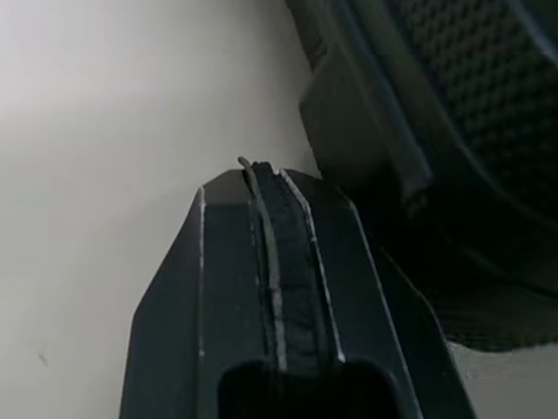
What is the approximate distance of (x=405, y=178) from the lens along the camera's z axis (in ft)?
0.221

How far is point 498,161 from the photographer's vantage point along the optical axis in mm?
60

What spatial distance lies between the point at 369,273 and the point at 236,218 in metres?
0.017

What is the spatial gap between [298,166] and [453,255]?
42 millimetres

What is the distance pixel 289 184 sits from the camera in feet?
0.250

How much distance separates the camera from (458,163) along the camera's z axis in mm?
62

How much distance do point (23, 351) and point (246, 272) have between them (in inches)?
1.79

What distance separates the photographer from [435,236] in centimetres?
6.8

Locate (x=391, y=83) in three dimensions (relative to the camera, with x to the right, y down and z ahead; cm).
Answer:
(1.3, -1.5, 7.0)

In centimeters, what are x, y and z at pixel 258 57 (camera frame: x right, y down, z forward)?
(-0.5, -3.1, 11.7)

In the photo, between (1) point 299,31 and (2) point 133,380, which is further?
(1) point 299,31

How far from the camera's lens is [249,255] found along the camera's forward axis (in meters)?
0.064

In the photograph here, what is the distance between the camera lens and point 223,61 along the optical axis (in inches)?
4.57

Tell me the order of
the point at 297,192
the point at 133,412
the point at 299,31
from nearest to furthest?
1. the point at 133,412
2. the point at 297,192
3. the point at 299,31

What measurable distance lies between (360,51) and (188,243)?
1.30 inches

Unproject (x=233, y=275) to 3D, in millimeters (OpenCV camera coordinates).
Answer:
(-5, 7, 62)

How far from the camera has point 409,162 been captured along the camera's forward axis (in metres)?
0.067

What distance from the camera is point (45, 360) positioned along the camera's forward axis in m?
0.085

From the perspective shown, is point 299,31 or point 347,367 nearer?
point 347,367

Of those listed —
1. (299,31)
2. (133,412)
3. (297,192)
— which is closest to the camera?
(133,412)

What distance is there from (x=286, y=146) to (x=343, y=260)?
0.149 feet
